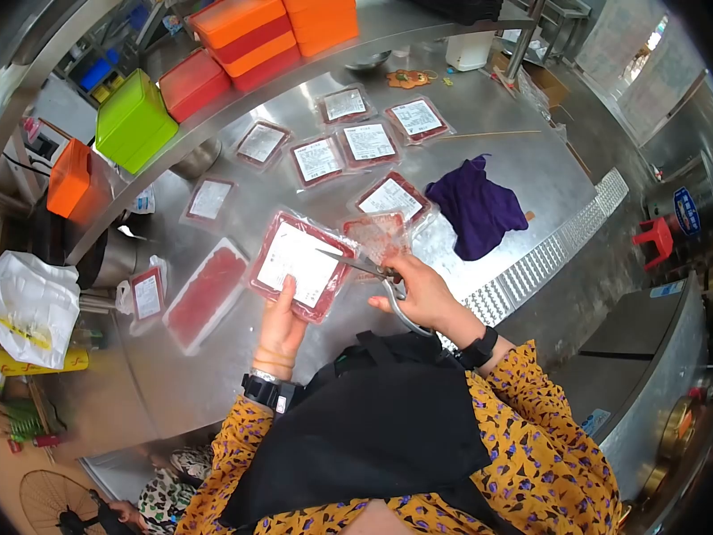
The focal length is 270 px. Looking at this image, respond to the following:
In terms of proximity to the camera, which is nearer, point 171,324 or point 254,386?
point 254,386

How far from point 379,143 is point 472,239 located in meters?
0.314

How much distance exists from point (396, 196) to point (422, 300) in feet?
0.968

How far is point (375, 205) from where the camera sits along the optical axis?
591mm

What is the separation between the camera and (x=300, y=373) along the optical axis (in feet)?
1.812

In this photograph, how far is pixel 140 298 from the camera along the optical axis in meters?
0.587

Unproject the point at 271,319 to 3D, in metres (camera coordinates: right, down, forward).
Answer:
(-0.128, 0.078, 0.394)

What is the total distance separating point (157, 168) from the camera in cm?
35.7

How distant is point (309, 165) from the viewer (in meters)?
0.615

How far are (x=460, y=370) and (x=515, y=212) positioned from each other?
16.42 inches

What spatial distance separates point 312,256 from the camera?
39.6 centimetres

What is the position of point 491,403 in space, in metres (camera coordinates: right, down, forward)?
(0.121, 0.118, 0.198)

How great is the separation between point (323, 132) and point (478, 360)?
0.608m

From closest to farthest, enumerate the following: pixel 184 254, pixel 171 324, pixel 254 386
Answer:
pixel 254 386
pixel 171 324
pixel 184 254

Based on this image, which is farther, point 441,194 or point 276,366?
point 441,194

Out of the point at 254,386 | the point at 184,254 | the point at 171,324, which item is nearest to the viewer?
the point at 254,386

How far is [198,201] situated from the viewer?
0.628 m

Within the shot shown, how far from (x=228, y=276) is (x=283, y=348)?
27.0cm

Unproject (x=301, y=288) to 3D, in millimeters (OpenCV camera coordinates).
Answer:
(-83, 32, 408)

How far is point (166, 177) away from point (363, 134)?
60.8 centimetres

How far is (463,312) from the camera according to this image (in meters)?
0.364

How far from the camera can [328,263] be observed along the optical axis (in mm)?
399
